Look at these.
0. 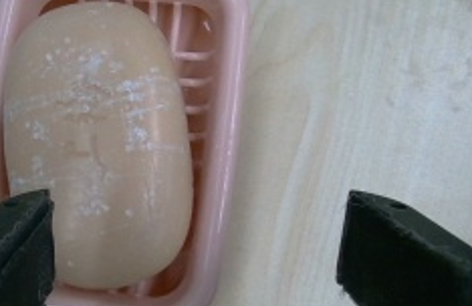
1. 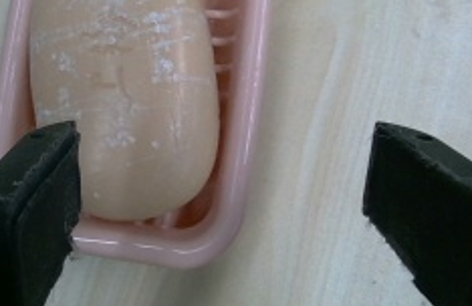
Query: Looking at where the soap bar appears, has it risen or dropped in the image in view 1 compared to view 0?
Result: Risen.
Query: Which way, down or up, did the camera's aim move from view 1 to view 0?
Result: Up.
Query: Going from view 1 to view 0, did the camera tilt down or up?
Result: Up.
